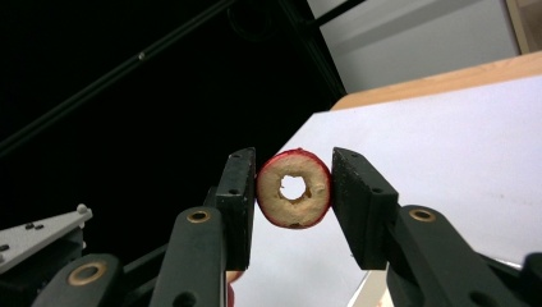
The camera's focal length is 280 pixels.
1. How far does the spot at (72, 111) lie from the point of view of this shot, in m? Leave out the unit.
0.98
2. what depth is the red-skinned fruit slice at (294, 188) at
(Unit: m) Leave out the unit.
0.41
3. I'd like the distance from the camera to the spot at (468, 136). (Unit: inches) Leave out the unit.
11
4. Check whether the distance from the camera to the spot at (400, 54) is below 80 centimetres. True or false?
false
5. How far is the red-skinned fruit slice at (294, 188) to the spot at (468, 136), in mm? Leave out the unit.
222
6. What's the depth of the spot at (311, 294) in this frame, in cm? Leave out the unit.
25
